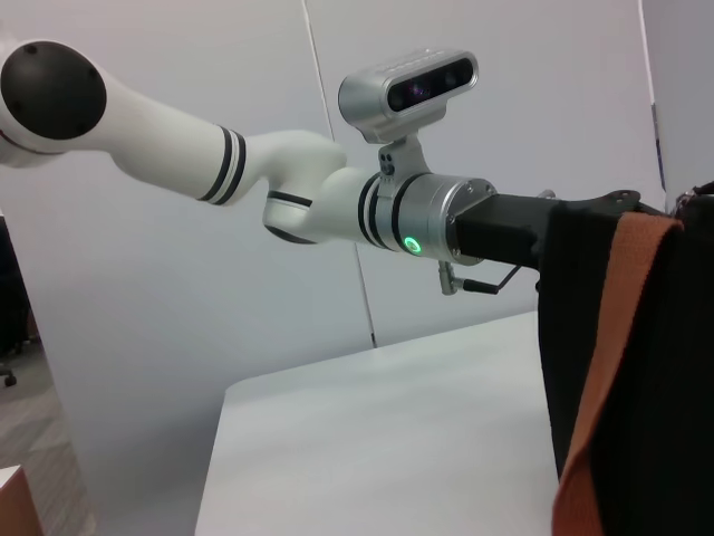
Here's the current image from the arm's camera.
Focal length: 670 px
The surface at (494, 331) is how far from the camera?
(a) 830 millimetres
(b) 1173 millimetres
a

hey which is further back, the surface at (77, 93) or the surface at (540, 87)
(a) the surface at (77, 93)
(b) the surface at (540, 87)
b

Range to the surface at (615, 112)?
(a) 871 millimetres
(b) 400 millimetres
a

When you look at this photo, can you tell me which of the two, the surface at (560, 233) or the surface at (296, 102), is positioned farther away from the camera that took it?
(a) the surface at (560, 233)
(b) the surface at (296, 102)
b

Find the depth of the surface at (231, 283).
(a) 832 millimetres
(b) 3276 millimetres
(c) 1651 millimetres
a

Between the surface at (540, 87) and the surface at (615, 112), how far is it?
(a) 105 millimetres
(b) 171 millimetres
a

